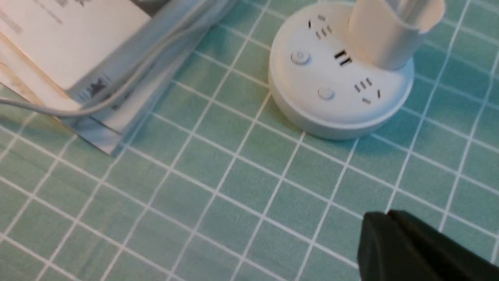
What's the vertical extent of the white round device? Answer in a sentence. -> It's 35 mm tall.
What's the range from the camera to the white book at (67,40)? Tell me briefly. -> Roughly 319 mm.
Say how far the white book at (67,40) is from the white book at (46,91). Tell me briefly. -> Just about 49 mm.
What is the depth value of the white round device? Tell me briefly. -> Maybe 319 mm.
